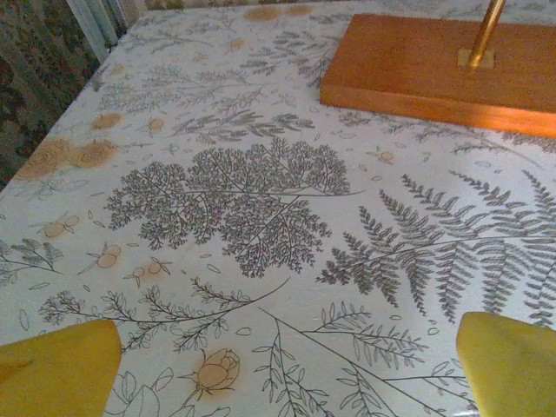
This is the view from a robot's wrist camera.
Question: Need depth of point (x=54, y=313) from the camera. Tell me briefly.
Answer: The depth is 0.18 m.

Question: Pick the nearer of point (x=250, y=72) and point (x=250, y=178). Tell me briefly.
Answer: I'd say point (x=250, y=178).

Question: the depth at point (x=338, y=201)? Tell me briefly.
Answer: The camera is 0.20 m from point (x=338, y=201).

